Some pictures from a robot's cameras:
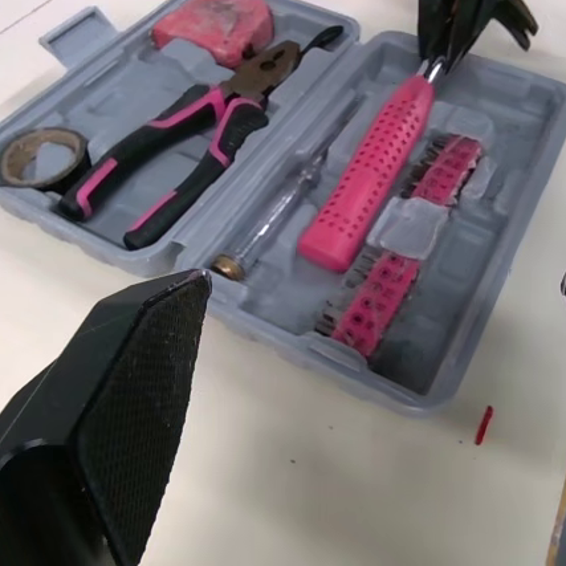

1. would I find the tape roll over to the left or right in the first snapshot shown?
Left
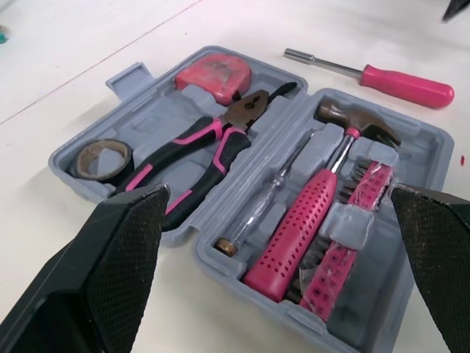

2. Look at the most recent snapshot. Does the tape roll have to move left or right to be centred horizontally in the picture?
Right
